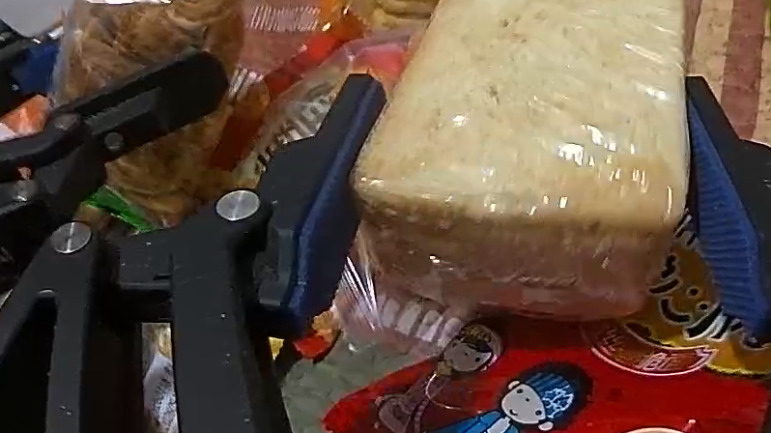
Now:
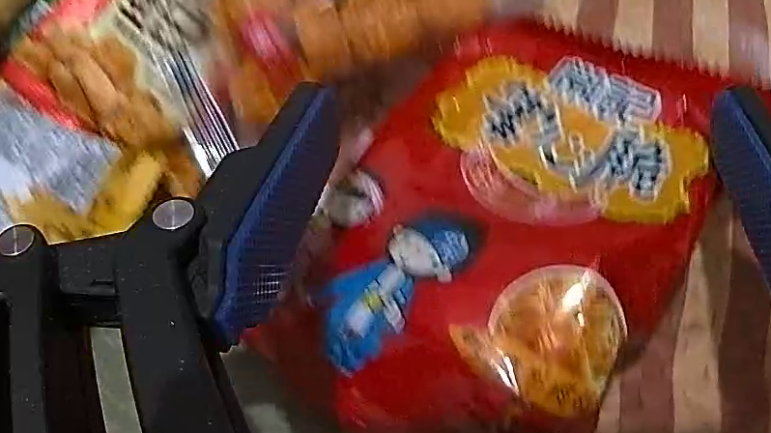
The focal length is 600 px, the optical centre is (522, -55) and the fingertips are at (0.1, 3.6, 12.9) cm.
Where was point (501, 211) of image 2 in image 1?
[612, 364]
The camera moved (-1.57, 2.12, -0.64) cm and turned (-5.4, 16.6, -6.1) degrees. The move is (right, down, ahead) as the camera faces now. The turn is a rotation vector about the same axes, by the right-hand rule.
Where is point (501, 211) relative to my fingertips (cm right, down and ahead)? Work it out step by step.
Same point in image 1: (612, 364)
Lens distortion: too large to triangulate
Depth by eye ≈ 11.0 cm
Right of the camera ≈ -0.4 cm
Down from the camera ≈ 5.3 cm
Offset = (right, down, depth) - fingertips = (-0.4, 5.3, 11.0) - (0.1, 3.6, 12.9) = (-0.5, 1.7, -1.9) cm
Between the fingers? maybe
